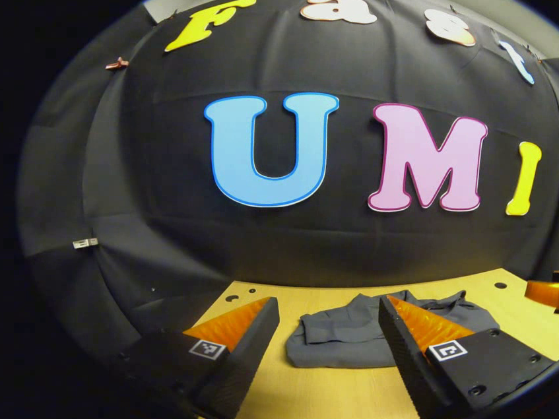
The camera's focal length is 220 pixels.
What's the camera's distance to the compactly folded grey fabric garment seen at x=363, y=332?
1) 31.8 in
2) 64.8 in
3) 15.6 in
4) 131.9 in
3
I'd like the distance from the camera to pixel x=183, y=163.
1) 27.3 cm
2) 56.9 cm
2
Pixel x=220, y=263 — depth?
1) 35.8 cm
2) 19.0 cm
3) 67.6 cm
3
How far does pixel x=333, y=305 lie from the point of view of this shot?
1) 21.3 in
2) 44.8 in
1
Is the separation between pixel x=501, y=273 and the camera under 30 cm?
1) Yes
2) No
2
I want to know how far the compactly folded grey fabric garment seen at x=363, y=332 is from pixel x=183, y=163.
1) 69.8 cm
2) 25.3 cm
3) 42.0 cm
1
